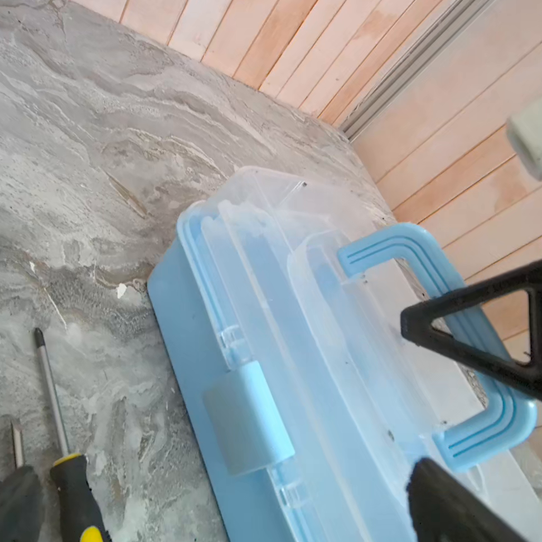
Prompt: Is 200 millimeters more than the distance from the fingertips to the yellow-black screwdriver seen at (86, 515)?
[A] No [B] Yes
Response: B

